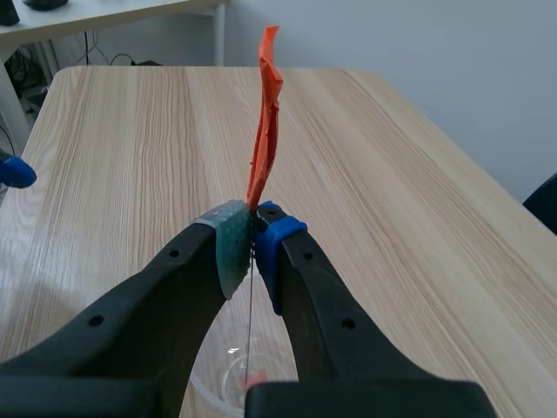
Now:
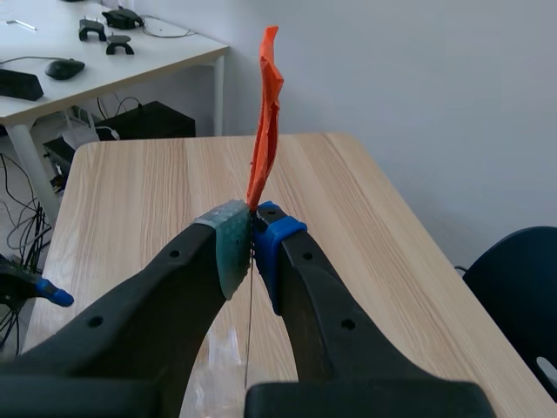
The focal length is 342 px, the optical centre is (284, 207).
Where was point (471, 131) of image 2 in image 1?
[507, 69]
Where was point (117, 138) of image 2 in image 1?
hidden
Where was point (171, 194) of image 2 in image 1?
[170, 117]
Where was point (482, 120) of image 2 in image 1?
[521, 55]
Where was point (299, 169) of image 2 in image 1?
[320, 99]
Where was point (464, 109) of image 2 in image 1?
[500, 43]
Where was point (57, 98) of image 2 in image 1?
[34, 26]
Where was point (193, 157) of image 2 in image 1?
[196, 83]
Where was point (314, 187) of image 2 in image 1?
[339, 116]
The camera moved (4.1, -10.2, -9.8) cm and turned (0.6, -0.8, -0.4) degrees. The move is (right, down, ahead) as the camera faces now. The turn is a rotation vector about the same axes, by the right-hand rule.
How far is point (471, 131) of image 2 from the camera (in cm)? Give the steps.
Same point in image 1: (507, 69)
Lens distortion: small
Corrected for the turn = (507, 69) rotated by (-0.6, 0.8, 0.4) degrees = (514, 73)
Disparity in y = 73 - 131 = -58 px
Pixels from centre = 73 - 207 = -134 px
Depth = (focal length * move down - pixels from centre * move ahead) / disparity = (342 * (-10.2) - (-134) * (-9.8)) / (-58) = (-3488.4 - 1313.2) / (-58) = -4801.6 / (-58) = 82.8 cm
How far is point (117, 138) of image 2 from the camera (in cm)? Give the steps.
Same point in image 1: hidden, so can't triangulate
Depth by eye: about 110.6 cm
